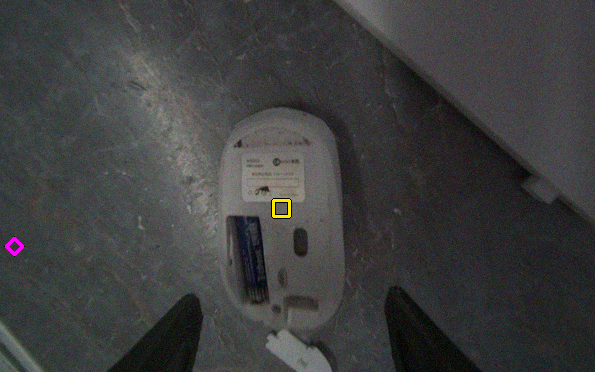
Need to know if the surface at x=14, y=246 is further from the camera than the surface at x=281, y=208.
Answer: Yep.
